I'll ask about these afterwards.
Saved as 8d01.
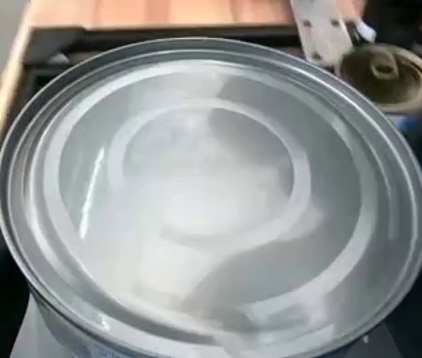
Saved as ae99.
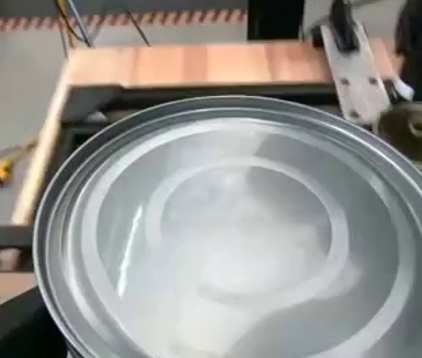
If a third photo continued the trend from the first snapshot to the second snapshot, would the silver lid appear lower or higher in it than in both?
Lower
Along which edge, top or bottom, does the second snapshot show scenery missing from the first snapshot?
Top
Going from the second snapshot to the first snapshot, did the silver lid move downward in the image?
No
